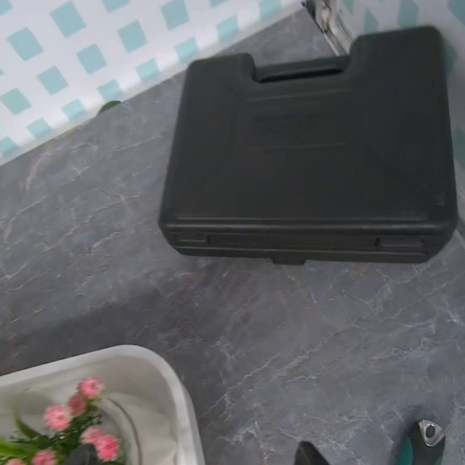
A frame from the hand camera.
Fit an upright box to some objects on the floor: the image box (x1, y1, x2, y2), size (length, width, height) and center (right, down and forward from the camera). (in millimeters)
1. black plastic tool case: [160, 27, 457, 263]; [220, 183, 65]; [60, -58, 335] mm

